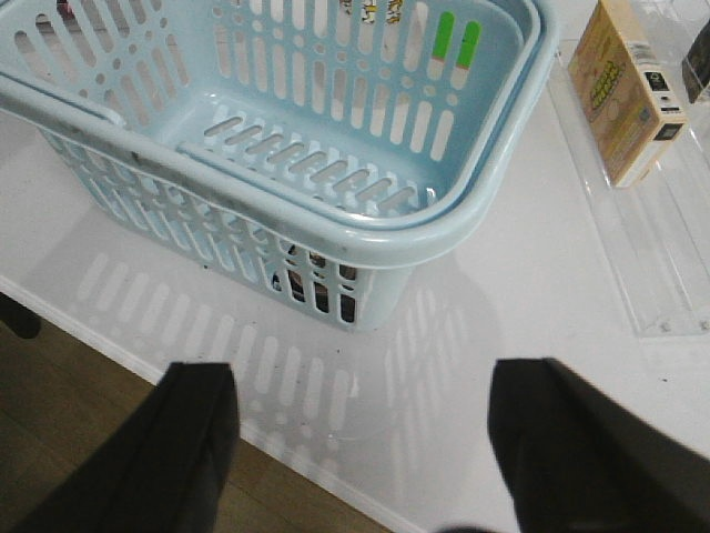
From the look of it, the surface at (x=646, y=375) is 40.7cm from the camera.
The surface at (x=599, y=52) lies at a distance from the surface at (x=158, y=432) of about 53.6cm.
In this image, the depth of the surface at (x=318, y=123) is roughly 49.8cm.
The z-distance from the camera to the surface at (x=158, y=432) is 8.8cm.
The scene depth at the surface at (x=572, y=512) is 7.5cm.
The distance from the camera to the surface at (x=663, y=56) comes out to 47.5cm.
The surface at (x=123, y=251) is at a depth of 43.9cm.
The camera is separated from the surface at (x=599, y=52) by 50.6cm.
